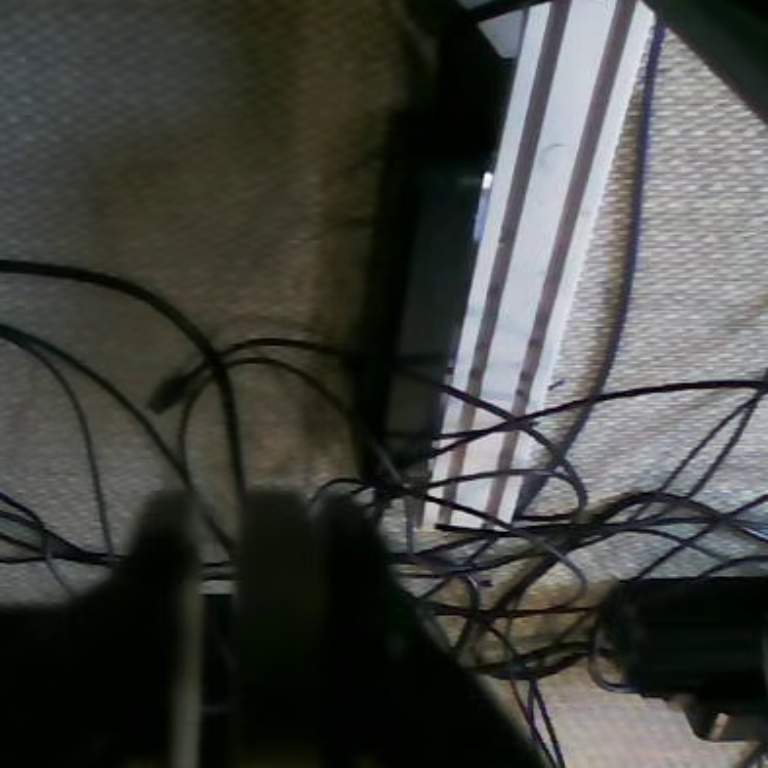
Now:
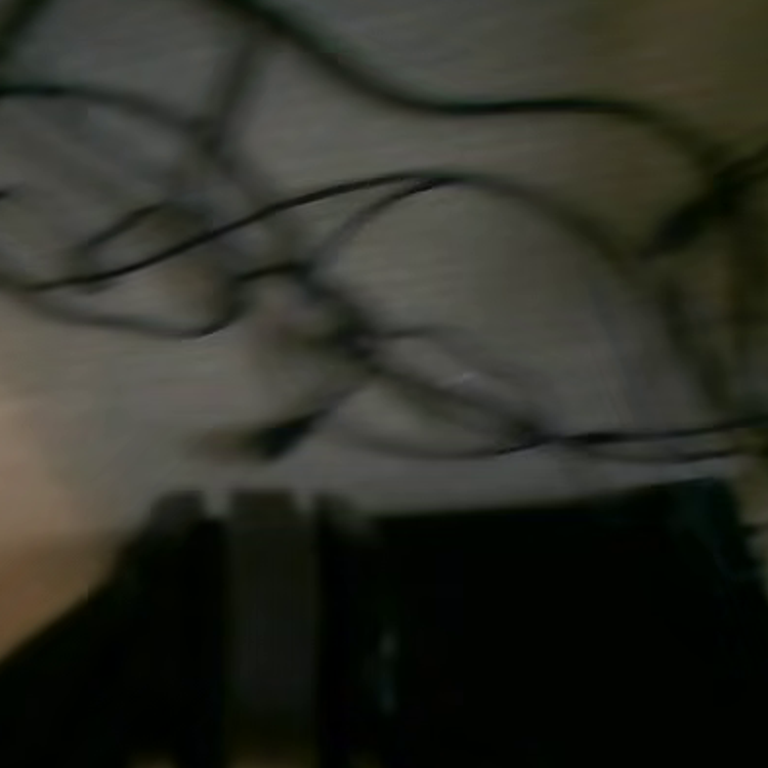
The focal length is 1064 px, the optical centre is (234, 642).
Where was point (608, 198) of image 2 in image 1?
[113, 357]
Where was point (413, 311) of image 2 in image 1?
out of view
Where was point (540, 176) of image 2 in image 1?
[52, 331]
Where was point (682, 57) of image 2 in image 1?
[171, 253]
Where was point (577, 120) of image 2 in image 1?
[83, 288]
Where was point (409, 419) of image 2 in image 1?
out of view
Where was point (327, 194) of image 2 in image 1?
out of view
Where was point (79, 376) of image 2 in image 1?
out of view
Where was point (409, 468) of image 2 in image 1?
out of view
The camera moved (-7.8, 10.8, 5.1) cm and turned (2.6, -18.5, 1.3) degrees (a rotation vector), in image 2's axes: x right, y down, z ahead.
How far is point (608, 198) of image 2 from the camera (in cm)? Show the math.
In image 1: (113, 357)
Lens distortion: small
Without the rotation = (113, 357) rotated by (-2.6, 18.5, -1.3) degrees = (454, 404)
Parallax in y = 404 - 198 = 206 px
Pixels from centre = 404 - 642 = -238 px
Depth = (focal length * move down - pixels from centre * move ahead) / parallax = (1064 * 10.8 - (-238) * 5.1) / 206 = (11491.2 - (-1213.8)) / 206 = 12705 / 206 = 61.7 cm
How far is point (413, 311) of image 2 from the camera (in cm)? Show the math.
In image 1: out of view, so can't triangulate
Depth ≈ 68.4 cm
